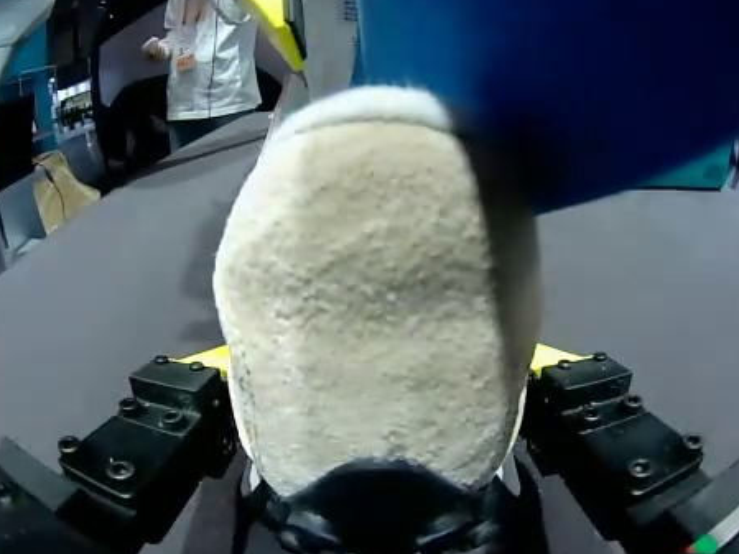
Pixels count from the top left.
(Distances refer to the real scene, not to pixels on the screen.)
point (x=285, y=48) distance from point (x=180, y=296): 0.18 m
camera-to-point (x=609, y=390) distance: 0.07 m
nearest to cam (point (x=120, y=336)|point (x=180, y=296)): point (x=120, y=336)
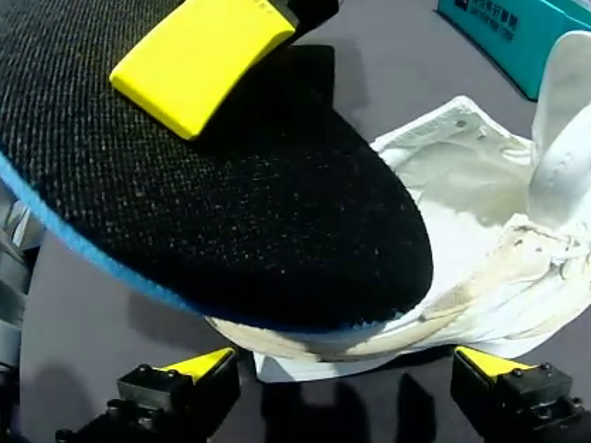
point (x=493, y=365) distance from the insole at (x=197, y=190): 0.11 m
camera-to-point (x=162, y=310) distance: 0.20 m
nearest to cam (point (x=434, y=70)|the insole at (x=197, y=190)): the insole at (x=197, y=190)
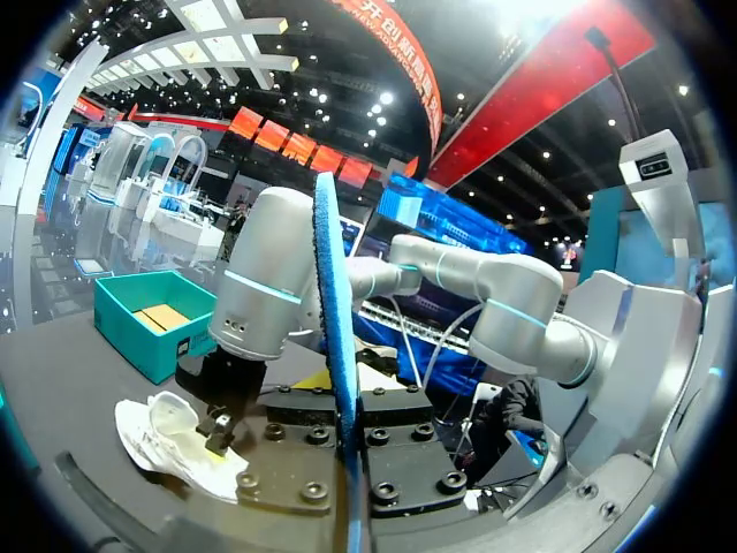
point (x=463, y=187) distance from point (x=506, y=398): 6.21 m
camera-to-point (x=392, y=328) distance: 2.34 m
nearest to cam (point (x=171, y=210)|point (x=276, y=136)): point (x=171, y=210)
